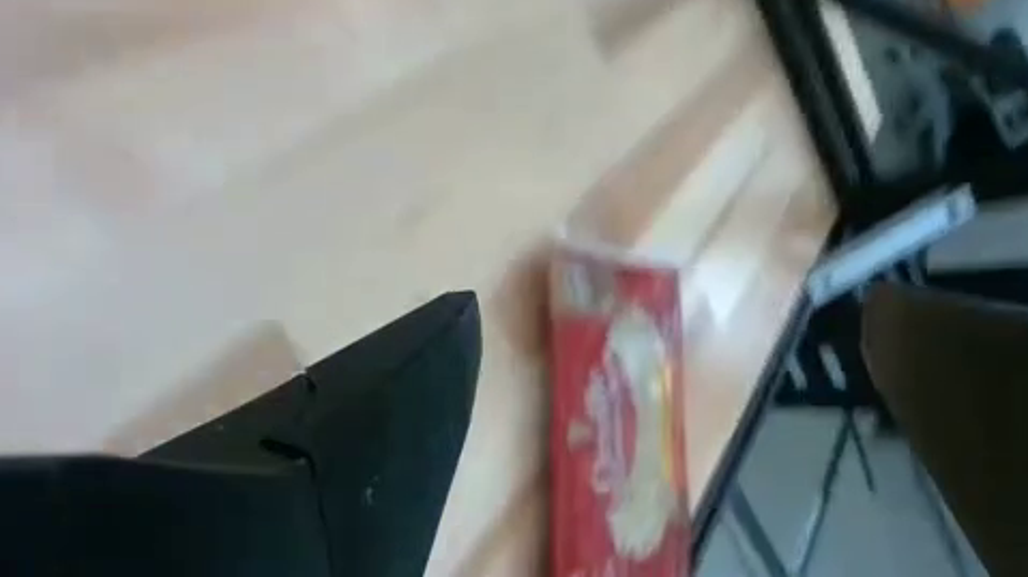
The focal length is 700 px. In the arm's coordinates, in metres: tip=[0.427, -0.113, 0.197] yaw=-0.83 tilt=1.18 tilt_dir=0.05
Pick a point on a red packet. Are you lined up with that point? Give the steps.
Red packet: at (593, 537)
Where the gripper would land if it went straight down: (105, 413)
Gap right in the picture ≈ 0.211 m
Gap up in the picture ≈ -0.034 m
Picture right, in the arm's axes = (cos(yaw), sin(yaw)) = (cos(-0.83), sin(-0.83)) = (0.675, -0.738)
Picture up, in the arm's axes = (-sin(yaw), cos(yaw)) = (0.738, 0.675)
Move = gap right × picture right + gap up × picture up = 0.211 × (0.675, -0.738) + (-0.034) × (0.738, 0.675) = (0.117, -0.179) m
Goal = tip + move = (0.427, -0.113) + (0.117, -0.179) = (0.544, -0.292) m
Length of the move = √(0.117² + (-0.179)²) = 0.214 m
Lined up (within 0.02 m)? 0.214 ≥ 0.02, so no
